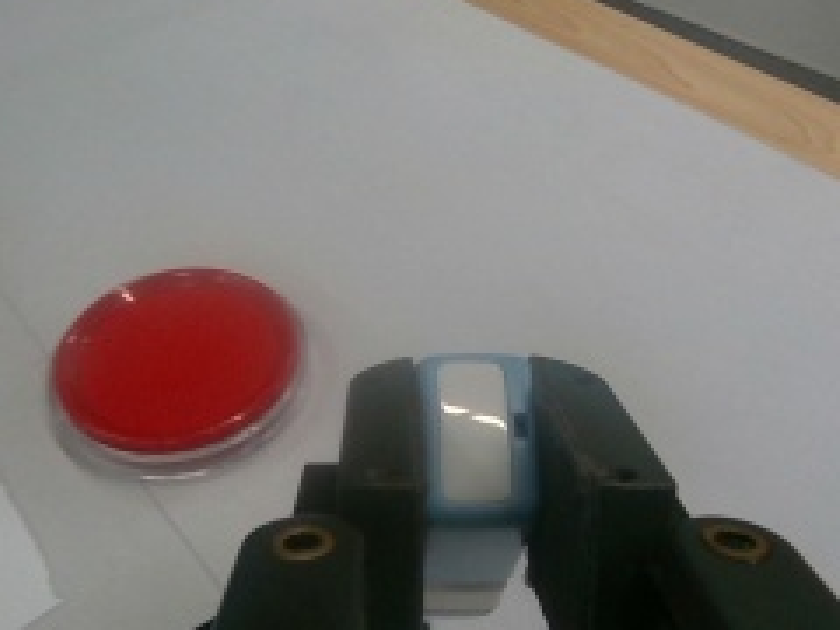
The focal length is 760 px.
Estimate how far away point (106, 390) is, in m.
0.228
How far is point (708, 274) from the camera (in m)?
0.281
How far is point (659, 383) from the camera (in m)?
0.246
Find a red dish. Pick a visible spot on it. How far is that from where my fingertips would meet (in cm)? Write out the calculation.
Where the fingertips would meet: at (463, 439), depth ≈ 11.2 cm
Red dish: at (180, 365), depth ≈ 23.4 cm
Forward = object depth − fingertip depth = 23.4 − 11.2 = 12.2 cm
Right of the fingertips ≈ -7.7 cm
Down from the fingertips ≈ -1.4 cm
Straight-line distance = √(forward² + right² + down²) = √(12.2² + (-7.7)² + (-1.4)²) = 14.5 cm
